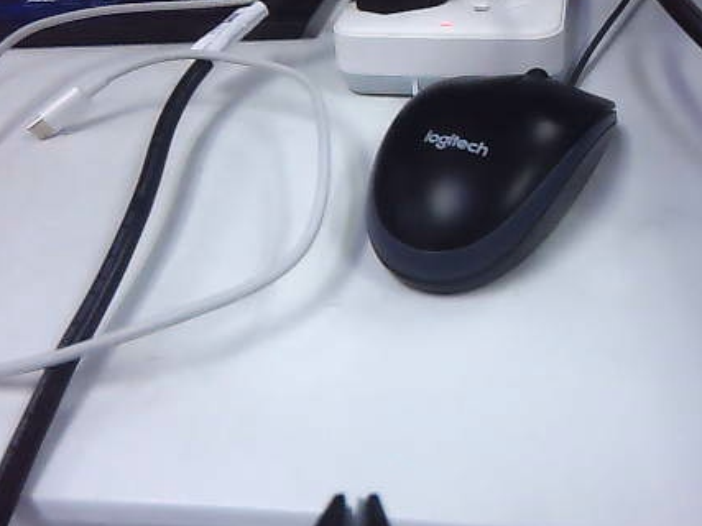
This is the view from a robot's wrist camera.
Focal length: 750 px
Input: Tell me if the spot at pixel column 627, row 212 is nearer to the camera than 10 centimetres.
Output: No
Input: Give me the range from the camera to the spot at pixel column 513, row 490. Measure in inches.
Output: Approx. 6.5 inches
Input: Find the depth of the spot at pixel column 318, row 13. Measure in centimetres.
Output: Approx. 36.5 centimetres
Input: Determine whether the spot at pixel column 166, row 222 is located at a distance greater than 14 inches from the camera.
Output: No
